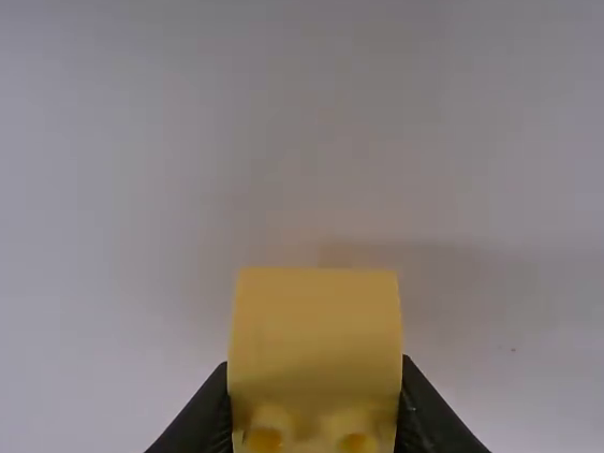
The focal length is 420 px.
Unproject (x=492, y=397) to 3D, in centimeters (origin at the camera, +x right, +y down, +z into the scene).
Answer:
(5.6, 5.0, 12.1)

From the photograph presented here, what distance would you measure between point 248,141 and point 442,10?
4.6cm

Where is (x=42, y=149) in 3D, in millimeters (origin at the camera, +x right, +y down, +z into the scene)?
(-60, -18, 97)

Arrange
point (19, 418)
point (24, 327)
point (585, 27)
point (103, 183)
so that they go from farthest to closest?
point (19, 418)
point (24, 327)
point (103, 183)
point (585, 27)

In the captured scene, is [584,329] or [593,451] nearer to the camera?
[584,329]

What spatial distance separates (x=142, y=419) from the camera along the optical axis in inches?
5.46

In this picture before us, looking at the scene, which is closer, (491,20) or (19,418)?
(491,20)

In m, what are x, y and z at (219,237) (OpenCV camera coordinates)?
(-0.020, 0.003, 0.104)

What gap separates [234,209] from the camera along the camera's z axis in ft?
0.328

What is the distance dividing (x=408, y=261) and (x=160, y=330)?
0.072 m

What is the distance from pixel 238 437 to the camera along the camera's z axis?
0.076 metres

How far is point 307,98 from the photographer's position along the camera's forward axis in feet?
0.284

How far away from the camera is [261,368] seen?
75 mm

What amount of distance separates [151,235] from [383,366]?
65 millimetres

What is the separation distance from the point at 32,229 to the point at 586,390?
0.157 meters

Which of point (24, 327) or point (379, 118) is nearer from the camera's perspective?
point (379, 118)

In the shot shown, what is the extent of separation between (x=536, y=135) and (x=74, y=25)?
96mm

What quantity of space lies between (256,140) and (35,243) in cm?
6.6

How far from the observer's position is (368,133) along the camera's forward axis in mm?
89

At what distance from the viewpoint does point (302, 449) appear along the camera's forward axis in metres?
0.075

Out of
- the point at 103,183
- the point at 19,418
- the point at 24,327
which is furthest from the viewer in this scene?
the point at 19,418

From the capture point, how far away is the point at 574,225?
9.4cm

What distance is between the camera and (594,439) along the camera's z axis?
0.125m
